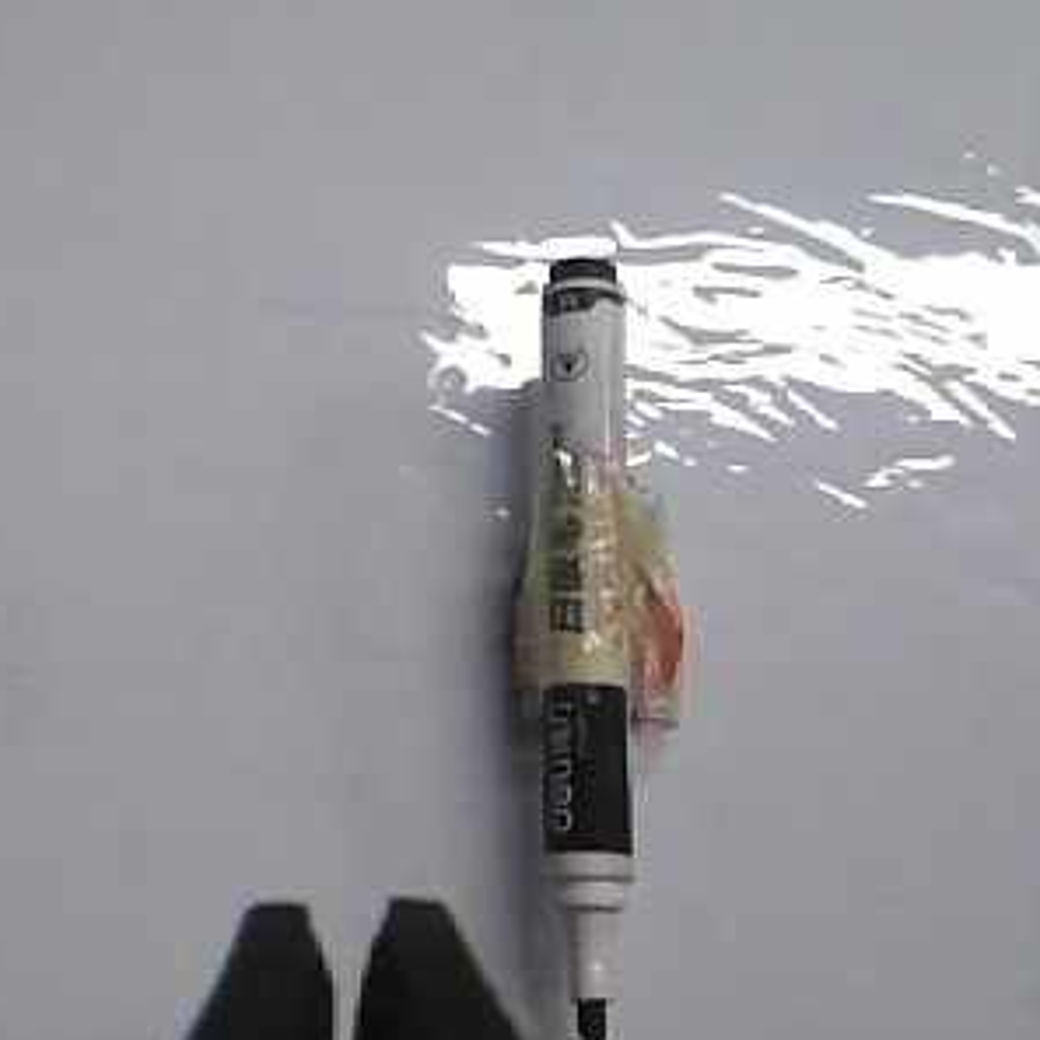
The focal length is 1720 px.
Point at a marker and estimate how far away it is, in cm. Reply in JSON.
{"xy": [579, 474], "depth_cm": 30.2}
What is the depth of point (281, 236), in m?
0.345
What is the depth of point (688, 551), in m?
0.323
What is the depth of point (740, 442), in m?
0.332
